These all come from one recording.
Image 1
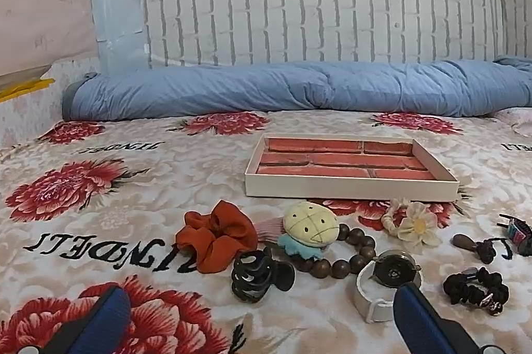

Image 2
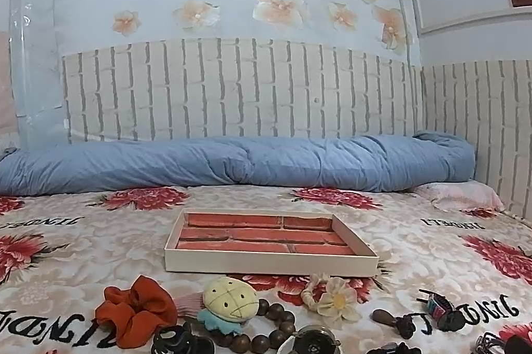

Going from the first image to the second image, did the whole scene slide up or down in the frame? down
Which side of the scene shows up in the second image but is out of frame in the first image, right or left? right
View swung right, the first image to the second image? yes
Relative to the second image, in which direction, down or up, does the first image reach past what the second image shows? down
